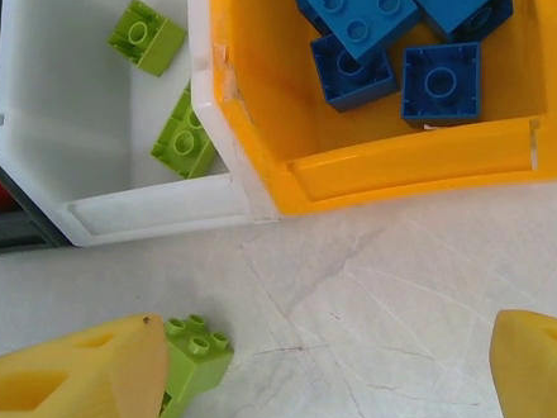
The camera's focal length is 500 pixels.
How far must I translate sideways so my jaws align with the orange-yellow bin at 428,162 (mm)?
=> 39 millimeters to the right
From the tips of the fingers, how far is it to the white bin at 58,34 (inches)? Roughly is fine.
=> 10 inches
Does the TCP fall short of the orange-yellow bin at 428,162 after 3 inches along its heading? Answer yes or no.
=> yes
